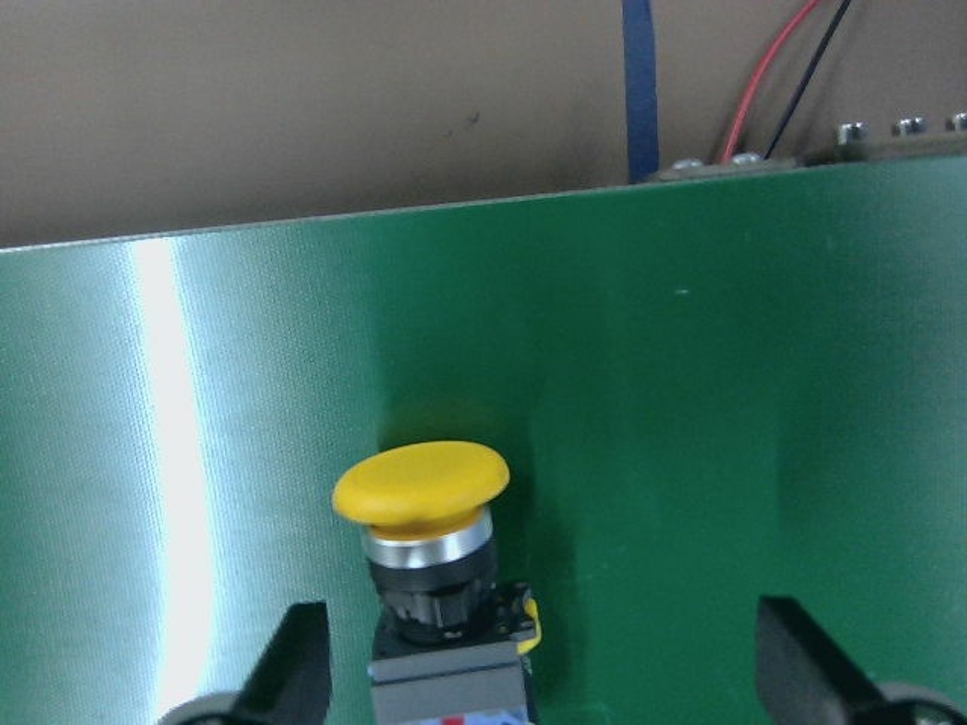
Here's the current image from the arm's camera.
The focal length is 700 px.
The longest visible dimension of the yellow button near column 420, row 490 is 39 mm.
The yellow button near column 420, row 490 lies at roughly 150 mm from the camera.
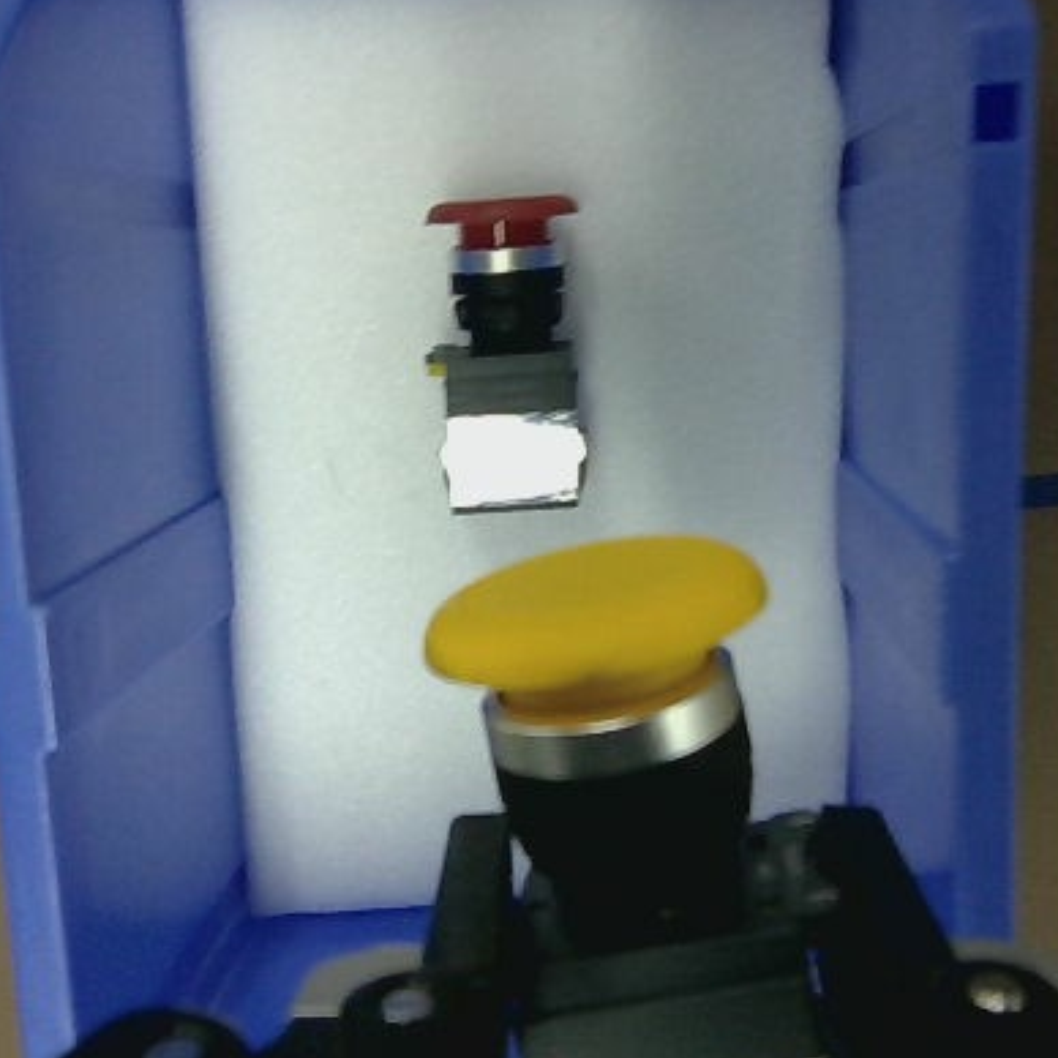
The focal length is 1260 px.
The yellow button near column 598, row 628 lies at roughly 150 mm from the camera.
